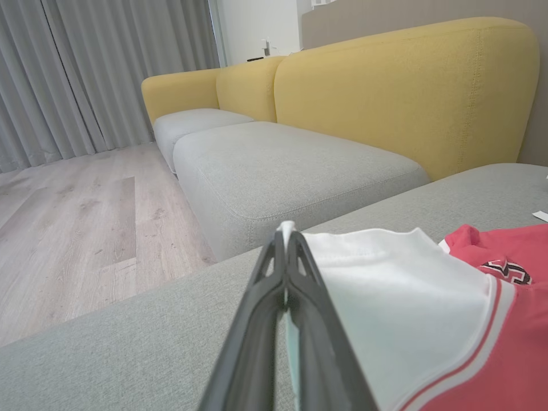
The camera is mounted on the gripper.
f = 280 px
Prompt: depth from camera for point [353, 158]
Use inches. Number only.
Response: 29.4

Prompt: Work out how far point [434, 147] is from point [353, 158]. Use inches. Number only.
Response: 8.9

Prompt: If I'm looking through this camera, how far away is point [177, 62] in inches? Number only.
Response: 122.3

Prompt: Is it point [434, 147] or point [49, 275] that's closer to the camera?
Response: point [434, 147]

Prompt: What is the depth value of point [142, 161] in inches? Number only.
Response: 97.0

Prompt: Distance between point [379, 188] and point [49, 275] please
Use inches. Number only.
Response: 47.5

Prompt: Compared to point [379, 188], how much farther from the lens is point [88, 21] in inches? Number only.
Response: 80.0

